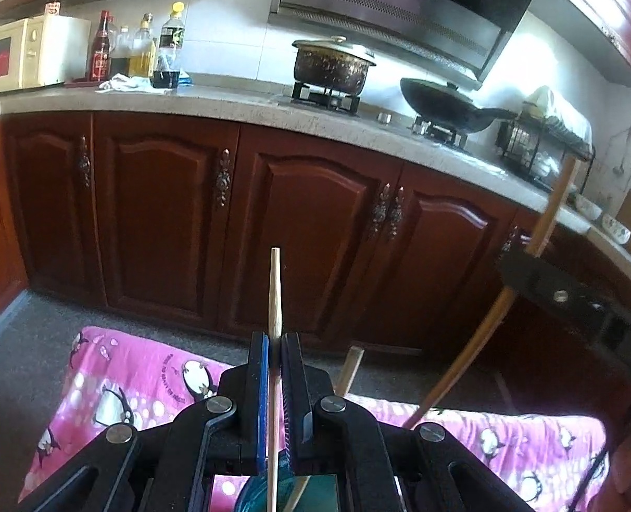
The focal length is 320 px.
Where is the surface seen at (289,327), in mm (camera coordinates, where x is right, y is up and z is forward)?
(-81, -226, 998)

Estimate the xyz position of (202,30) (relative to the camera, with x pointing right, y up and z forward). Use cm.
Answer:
(-40.2, 88.3, 96.4)

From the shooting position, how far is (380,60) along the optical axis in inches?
41.85

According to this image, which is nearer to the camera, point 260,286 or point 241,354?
point 260,286

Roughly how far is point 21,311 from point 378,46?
169.0 centimetres

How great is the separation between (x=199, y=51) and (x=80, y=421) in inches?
49.63

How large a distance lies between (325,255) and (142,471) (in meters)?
0.811

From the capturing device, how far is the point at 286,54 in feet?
3.438

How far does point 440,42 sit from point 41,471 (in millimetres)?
1517

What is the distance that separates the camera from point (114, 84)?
643mm

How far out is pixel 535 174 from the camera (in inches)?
42.46

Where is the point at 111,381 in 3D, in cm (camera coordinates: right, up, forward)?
(-21.9, -13.8, 27.8)

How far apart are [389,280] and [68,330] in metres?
1.075

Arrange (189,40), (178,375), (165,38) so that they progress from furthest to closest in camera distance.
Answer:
(189,40) → (165,38) → (178,375)

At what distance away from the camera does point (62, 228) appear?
760mm

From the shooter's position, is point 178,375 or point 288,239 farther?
point 288,239

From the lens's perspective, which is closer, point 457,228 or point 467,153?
point 457,228

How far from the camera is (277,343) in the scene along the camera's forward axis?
0.388 feet

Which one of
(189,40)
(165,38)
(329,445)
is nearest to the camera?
(329,445)

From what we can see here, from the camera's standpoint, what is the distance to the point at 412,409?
1.122 feet

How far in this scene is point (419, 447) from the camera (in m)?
0.064

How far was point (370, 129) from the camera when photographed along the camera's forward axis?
67.9 centimetres

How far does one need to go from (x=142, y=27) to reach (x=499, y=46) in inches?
50.73
